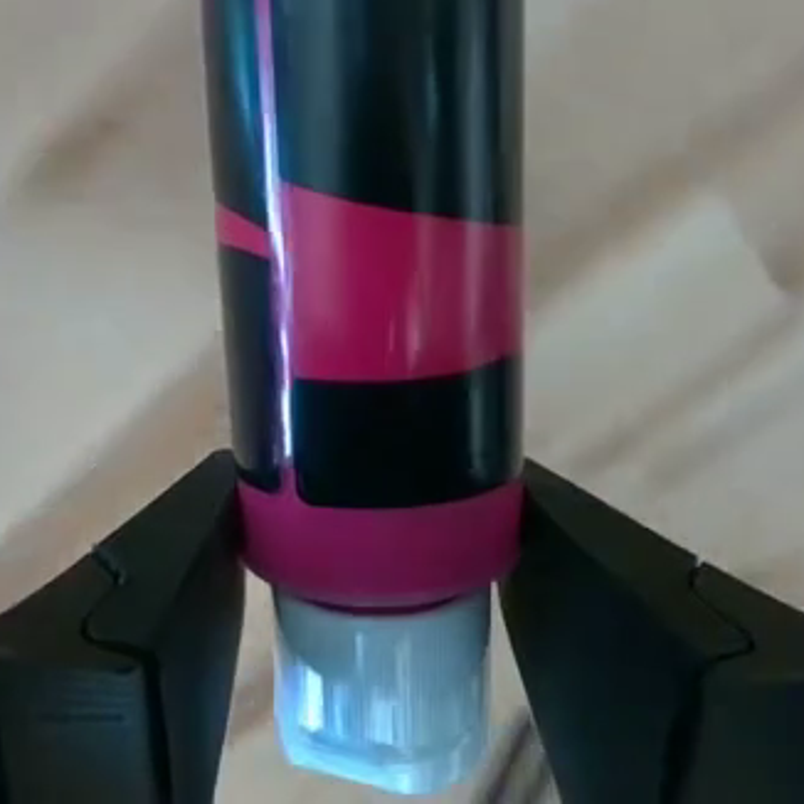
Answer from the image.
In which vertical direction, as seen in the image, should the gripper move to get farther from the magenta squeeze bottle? down
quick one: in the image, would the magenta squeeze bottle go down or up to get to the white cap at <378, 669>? down
